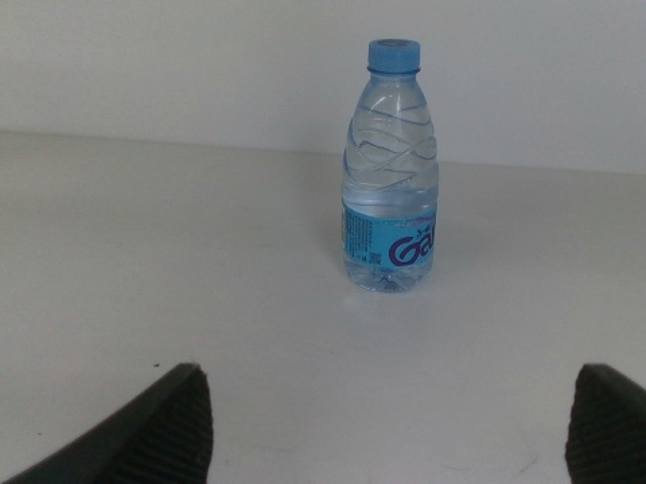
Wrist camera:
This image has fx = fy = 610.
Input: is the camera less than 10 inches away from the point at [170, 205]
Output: No.
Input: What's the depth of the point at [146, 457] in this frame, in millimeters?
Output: 90 millimeters.
